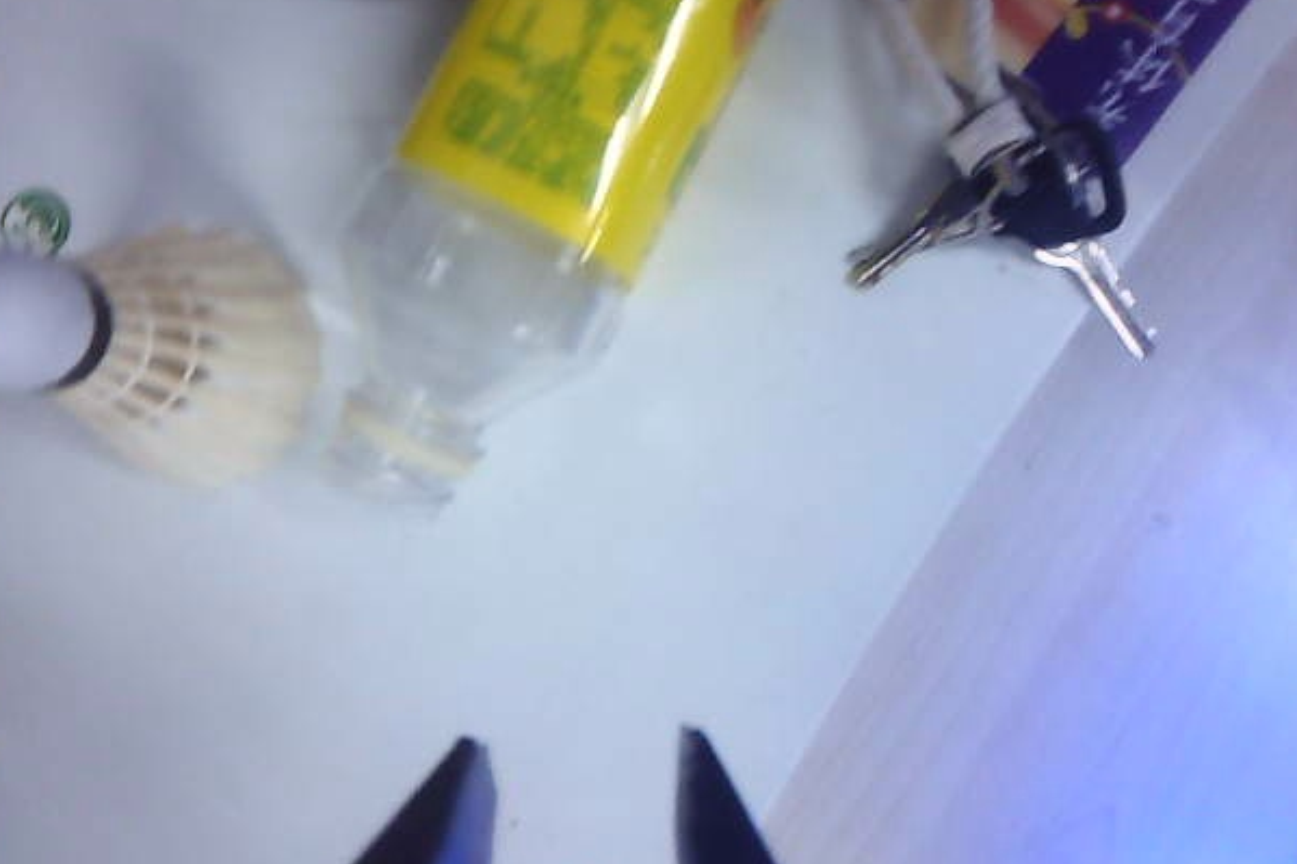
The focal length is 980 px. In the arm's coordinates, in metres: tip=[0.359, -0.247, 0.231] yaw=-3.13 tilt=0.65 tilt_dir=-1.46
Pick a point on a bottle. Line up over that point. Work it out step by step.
Bottle: at (499, 241)
Spot straight below the gripper: (691, 604)
Error right in the picture ~ -0.036 m
Error up in the picture ~ 0.076 m
Picture right, in the arm's axes = (cos(yaw), sin(yaw)) = (cos(-3.13), sin(-3.13)) = (-1.000, -0.012)
Picture up, in the arm's axes = (-sin(yaw), cos(yaw)) = (0.012, -1.000)
Move = error right * picture right + error up * picture up = -0.036 * (-1.000, -0.012) + 0.076 * (0.012, -1.000) = (0.037, -0.076) m
Target = tip + move = (0.359, -0.247) + (0.037, -0.076) = (0.396, -0.323) m
Distance to move = sqrt(0.037**2 + (-0.076)**2) = 0.085 m
Lined up to begin with (within 0.02 m)? 0.085 >= 0.02, so no
